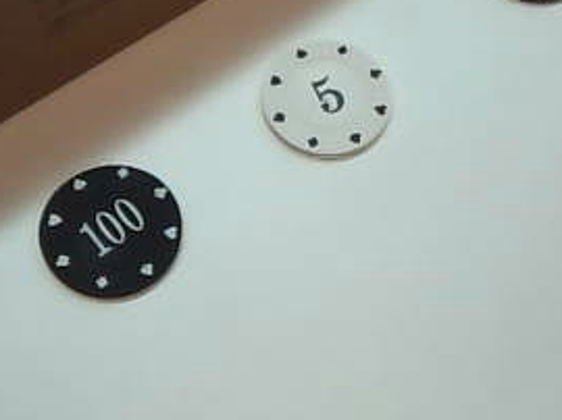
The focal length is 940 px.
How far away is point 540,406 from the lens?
0.795 ft

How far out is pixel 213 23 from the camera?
0.936 ft

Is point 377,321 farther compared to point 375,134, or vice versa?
point 375,134

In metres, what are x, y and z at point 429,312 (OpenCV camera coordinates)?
(0.039, 0.027, 0.251)

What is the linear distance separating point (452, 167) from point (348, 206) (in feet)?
0.107

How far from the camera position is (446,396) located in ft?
0.795

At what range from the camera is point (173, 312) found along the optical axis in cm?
24.9

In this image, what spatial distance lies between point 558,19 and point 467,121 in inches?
1.87

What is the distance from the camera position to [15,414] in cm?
23.7

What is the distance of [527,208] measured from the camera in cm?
26.4

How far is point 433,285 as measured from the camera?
25.4 cm

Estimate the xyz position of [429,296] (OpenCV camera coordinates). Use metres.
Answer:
(0.040, 0.023, 0.253)

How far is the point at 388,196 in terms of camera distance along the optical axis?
0.867 feet

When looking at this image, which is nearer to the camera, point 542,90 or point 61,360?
point 61,360

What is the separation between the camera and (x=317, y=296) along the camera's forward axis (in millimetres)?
252

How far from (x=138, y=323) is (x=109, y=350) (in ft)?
0.033

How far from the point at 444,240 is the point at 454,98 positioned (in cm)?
4.5

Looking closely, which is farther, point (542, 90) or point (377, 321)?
point (542, 90)

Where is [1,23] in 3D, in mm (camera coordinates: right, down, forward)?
(-71, -47, 237)

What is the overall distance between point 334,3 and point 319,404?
0.124m

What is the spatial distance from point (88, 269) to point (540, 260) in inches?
4.80
